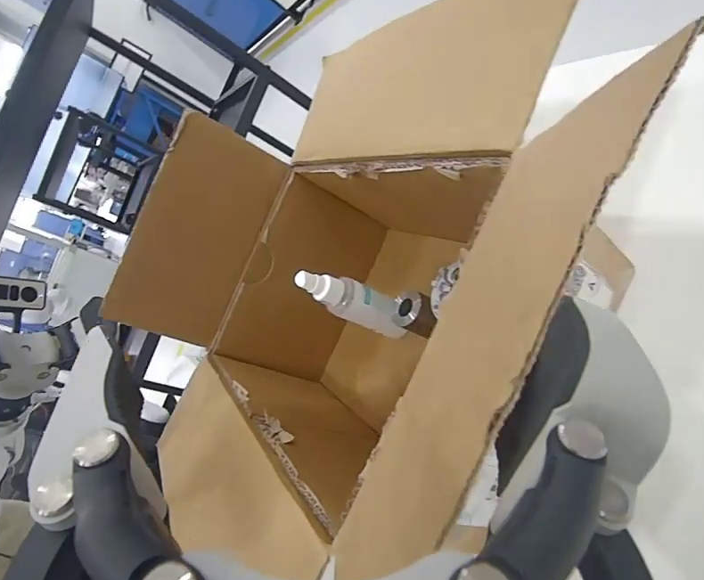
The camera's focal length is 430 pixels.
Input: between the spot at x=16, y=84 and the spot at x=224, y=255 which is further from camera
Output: The spot at x=16, y=84 is the more distant one.
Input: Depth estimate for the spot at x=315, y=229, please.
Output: Somewhere near 508 millimetres.
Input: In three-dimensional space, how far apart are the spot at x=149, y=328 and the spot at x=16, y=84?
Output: approx 503 millimetres
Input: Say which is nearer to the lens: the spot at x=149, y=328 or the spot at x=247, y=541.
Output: That would be the spot at x=247, y=541.
